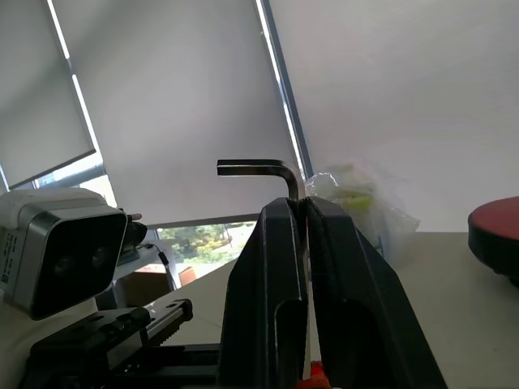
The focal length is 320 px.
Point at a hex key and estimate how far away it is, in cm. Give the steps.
Location: (252, 168)
Edges: (224, 159), (304, 185)
Apparent size = sqrt((304 - 224)**2 + (185 - 159)**2) = 84 px
Physical size ~ 3.0 cm
Distance = focal length * physical size / apparent size = 320 * 3.0 / 84 = 11.4 cm
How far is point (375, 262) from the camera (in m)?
0.068
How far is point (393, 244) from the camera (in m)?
0.506
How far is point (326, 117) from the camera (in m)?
0.816
